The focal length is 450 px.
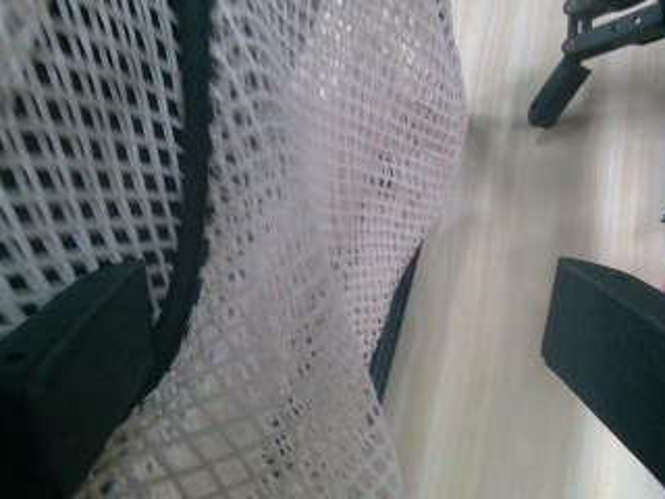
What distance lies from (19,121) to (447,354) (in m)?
0.226

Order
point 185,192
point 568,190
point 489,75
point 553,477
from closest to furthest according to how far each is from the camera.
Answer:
point 185,192 → point 553,477 → point 568,190 → point 489,75

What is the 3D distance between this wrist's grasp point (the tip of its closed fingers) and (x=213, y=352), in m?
0.039

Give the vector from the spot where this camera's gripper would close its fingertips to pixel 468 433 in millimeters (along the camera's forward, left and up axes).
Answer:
(118, -66, -85)

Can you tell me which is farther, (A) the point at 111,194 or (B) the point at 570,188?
(B) the point at 570,188

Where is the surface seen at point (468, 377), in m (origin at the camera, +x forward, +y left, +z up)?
(0.244, -0.072, -0.068)

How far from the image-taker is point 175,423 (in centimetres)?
10.9

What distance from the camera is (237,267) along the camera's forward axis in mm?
119

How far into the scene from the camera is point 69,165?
0.090 metres

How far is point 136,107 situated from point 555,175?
0.853 ft

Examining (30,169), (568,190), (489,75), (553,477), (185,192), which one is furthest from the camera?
(489,75)

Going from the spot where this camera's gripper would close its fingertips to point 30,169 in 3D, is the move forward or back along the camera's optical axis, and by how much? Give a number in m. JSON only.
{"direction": "back", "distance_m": 0.029}

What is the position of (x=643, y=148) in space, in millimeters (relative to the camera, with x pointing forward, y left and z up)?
(276, -182, 59)

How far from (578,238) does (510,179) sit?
0.181 ft

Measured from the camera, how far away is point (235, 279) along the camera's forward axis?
0.390ft

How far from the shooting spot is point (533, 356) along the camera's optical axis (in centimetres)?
24.0

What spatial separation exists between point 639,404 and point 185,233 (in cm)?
9.6

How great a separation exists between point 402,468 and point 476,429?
43mm

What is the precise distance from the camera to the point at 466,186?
0.300m

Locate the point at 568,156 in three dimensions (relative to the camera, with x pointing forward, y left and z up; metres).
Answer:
(0.288, -0.145, 0.057)

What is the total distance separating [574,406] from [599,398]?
164mm

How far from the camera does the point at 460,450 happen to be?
229mm

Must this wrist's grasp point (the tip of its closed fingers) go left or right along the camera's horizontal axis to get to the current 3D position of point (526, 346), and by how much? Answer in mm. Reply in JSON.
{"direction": "right", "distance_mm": 99}

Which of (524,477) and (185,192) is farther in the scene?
(524,477)

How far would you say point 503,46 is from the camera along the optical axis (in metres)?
0.349

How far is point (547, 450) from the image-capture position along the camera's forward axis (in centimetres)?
21.8

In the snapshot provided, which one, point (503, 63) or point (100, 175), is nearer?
point (100, 175)
